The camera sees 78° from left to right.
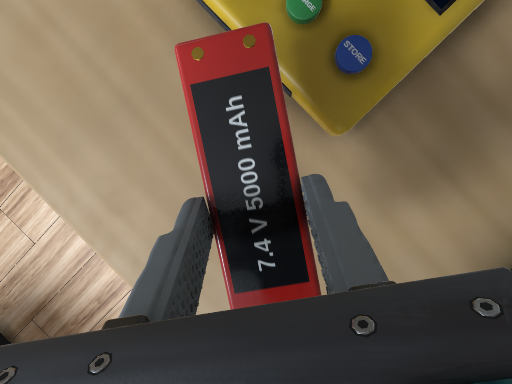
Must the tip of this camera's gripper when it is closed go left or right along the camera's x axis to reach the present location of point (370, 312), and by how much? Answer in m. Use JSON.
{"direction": "right", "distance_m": 0.021}

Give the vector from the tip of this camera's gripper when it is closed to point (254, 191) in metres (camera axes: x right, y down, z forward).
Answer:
(-0.001, -0.006, -0.005)

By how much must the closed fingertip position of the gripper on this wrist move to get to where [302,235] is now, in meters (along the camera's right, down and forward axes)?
(0.022, 0.015, -0.005)

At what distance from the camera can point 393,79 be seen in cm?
19.8

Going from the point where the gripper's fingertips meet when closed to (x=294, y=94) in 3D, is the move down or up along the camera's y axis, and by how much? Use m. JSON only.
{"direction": "up", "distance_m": 0.072}

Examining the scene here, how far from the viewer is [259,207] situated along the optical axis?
148mm

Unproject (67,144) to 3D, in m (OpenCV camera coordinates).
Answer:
(-0.155, -0.039, 0.257)

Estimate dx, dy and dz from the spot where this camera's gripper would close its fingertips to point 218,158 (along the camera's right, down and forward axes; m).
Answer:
(-0.018, -0.021, -0.006)

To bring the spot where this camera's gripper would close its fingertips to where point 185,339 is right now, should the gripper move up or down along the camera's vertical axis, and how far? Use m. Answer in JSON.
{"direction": "down", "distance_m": 0.023}

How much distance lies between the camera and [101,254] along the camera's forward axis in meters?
0.265

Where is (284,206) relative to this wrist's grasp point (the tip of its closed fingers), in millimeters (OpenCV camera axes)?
(13, 1, -6)

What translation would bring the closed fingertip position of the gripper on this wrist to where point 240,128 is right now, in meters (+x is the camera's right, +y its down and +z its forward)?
(-0.007, -0.035, -0.008)

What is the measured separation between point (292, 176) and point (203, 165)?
0.138 feet

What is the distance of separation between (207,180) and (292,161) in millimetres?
41

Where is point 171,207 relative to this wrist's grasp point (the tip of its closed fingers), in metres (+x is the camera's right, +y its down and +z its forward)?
(-0.069, 0.007, 0.103)

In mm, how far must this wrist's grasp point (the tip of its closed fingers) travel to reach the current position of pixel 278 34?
118

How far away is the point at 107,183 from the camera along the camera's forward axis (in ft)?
0.846

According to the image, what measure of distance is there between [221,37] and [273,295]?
123mm

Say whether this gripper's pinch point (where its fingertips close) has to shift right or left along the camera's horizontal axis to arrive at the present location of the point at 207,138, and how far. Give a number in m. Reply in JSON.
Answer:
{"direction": "left", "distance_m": 0.023}

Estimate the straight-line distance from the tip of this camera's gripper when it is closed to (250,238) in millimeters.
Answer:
17
